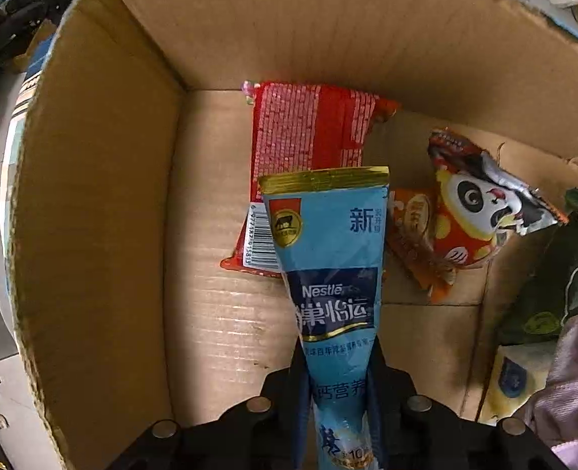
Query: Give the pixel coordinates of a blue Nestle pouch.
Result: column 334, row 274
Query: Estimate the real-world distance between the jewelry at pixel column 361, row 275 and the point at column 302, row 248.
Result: not in view
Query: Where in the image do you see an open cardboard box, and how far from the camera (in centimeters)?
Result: column 94, row 223, 10.0 cm
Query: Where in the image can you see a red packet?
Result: column 311, row 132
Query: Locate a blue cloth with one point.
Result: no blue cloth visible
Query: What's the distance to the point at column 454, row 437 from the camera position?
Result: 5.5 cm
